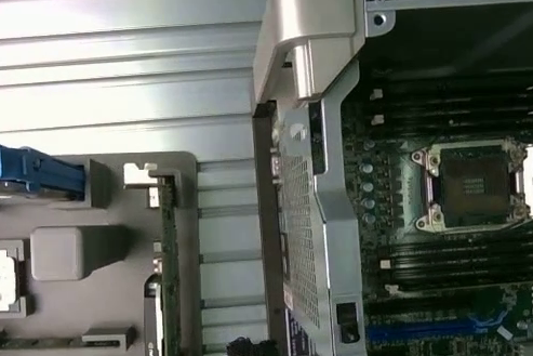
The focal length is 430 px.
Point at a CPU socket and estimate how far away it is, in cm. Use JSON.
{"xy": [472, 179], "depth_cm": 35.3}
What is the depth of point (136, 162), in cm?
36.6
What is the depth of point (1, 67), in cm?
36.8
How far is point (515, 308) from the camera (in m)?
0.36
